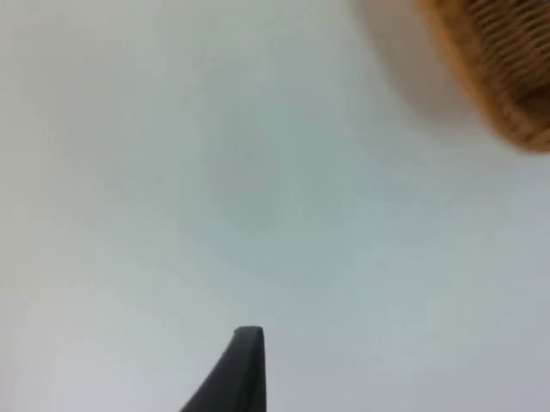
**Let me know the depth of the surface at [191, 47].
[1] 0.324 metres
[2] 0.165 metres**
1

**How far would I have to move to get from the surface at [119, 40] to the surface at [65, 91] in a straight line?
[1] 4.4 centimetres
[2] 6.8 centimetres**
1

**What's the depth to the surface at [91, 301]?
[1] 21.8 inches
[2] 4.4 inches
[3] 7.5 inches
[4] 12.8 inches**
4

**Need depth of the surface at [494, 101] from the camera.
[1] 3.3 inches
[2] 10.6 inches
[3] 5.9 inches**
2

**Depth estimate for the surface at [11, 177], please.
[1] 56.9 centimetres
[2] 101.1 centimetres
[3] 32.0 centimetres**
3

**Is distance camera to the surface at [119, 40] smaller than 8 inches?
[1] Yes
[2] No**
2

